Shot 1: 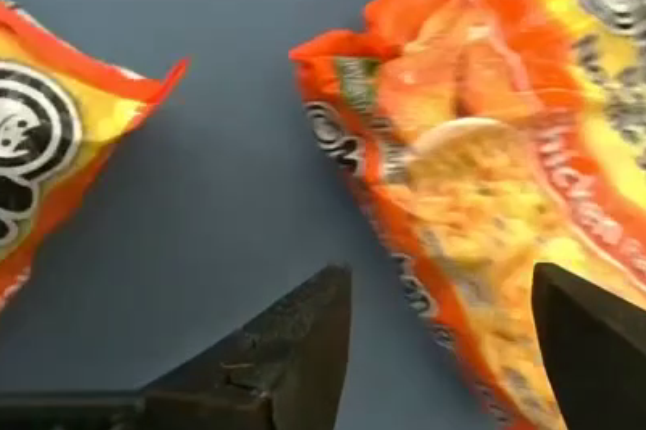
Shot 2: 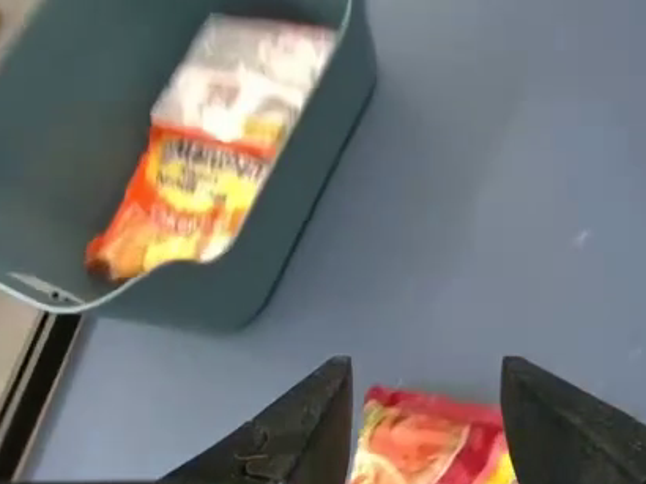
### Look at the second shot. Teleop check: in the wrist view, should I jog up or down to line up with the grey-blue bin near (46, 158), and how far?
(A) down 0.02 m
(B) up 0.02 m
B

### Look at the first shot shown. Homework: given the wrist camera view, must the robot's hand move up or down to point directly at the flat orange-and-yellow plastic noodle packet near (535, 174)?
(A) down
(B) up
B

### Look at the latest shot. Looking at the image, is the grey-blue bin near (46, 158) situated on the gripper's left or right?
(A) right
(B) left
B

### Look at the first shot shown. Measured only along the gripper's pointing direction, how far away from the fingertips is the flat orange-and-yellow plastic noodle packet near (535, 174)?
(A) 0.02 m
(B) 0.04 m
B

